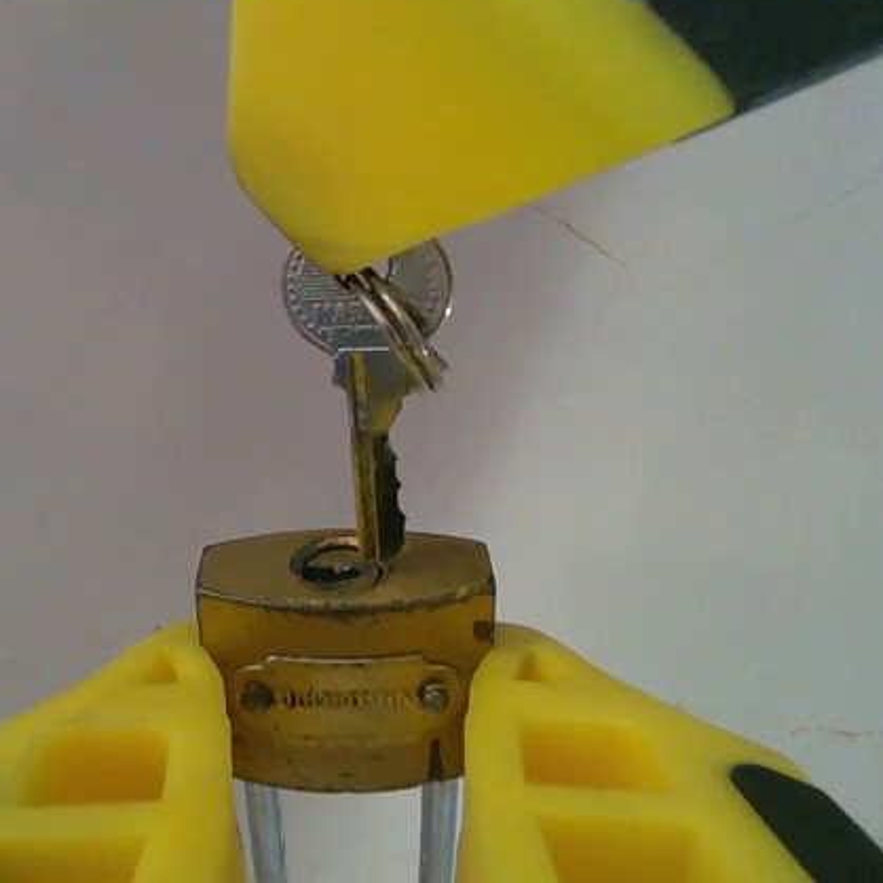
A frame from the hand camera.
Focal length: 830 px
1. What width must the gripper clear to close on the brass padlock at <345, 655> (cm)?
2.6 centimeters
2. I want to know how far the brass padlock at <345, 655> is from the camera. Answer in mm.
80 millimeters
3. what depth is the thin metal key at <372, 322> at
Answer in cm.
8.3 centimeters
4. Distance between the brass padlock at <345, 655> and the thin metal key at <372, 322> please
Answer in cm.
3.3 centimeters
